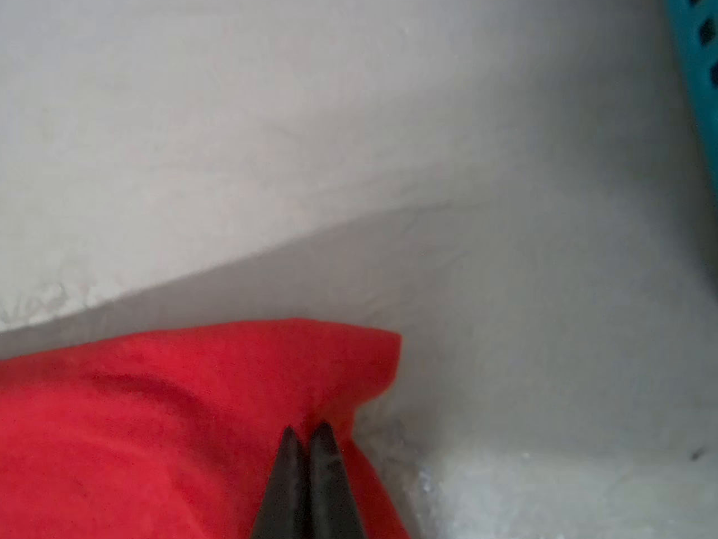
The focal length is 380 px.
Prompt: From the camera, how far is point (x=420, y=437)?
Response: 12.7 cm

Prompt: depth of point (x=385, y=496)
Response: 12.5 cm

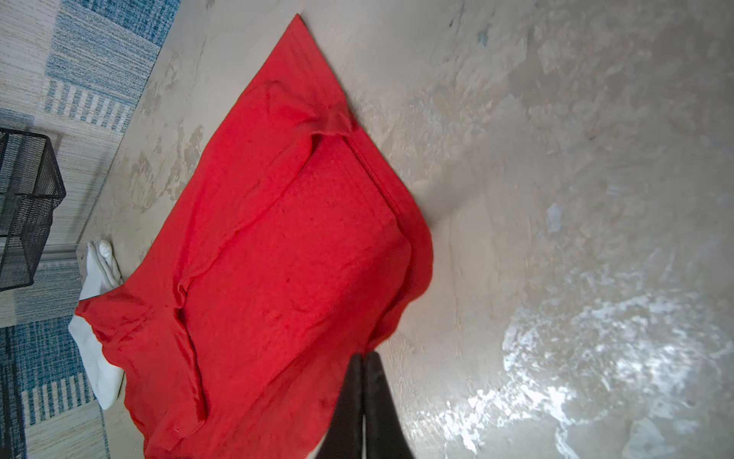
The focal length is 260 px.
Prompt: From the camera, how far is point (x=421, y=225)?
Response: 18.9 cm

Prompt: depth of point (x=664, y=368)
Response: 12.8 cm

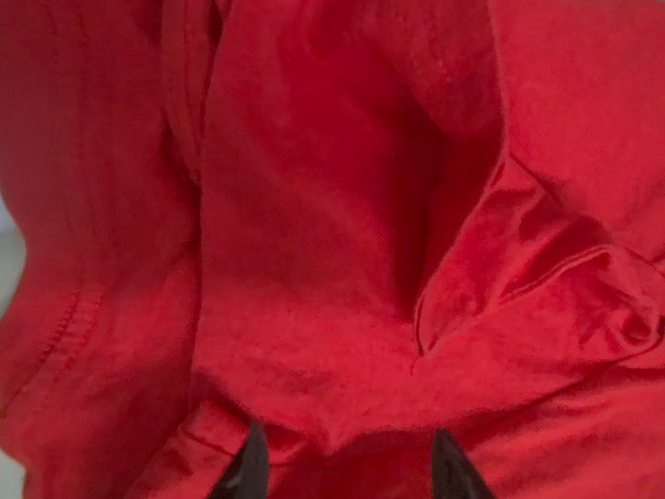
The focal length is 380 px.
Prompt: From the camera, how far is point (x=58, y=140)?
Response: 11.9 cm

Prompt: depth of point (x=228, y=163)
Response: 13.0 cm

